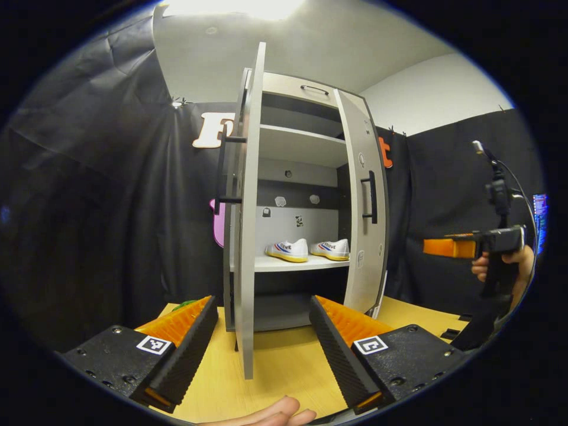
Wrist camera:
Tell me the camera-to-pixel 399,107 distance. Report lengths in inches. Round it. 54 inches.
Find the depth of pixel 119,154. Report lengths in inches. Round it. 18 inches.
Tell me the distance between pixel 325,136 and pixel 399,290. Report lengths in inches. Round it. 50 inches.
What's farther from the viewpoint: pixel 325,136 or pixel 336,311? Pixel 325,136.
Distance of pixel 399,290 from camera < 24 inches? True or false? False.
